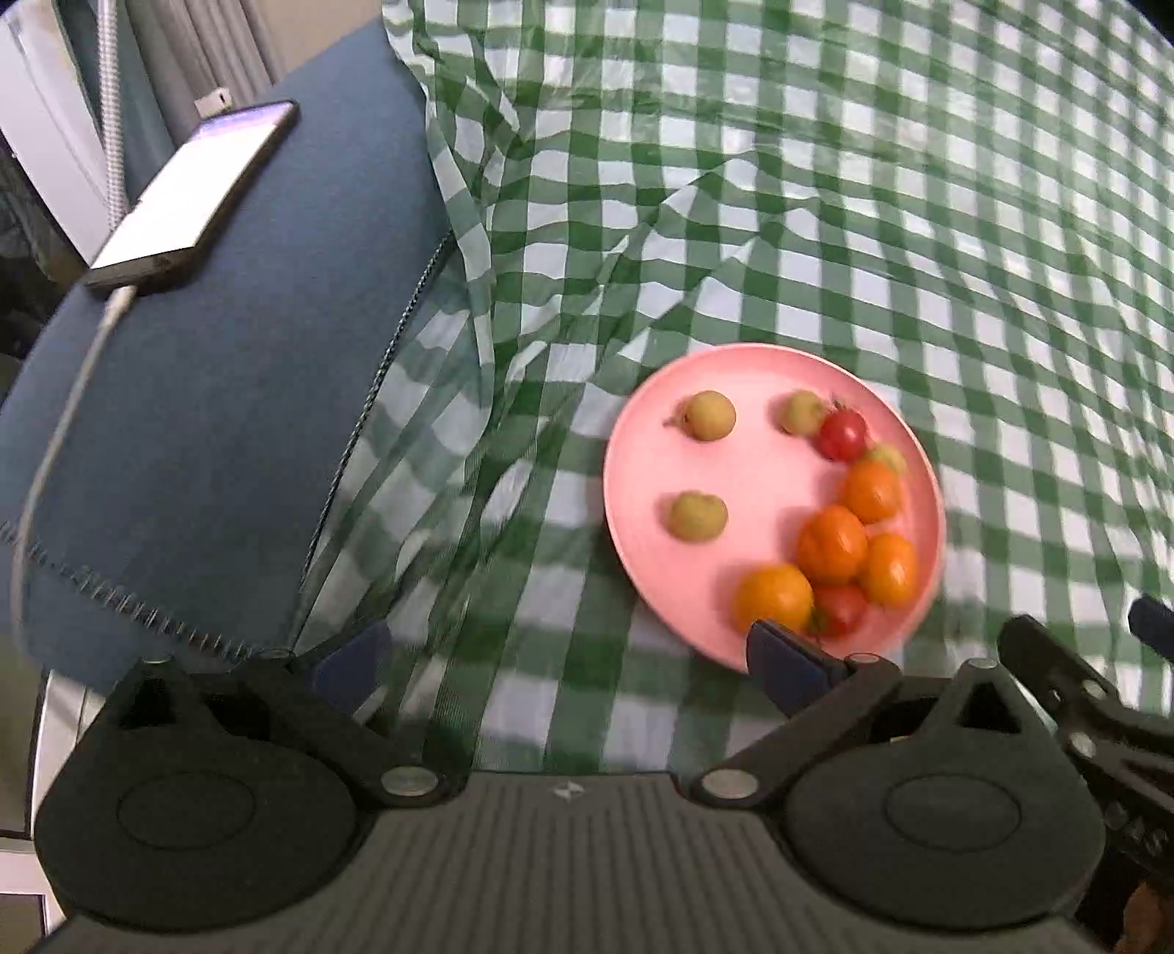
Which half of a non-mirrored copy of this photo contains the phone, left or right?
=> left
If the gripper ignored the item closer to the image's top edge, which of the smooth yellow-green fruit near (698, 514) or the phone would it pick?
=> the smooth yellow-green fruit
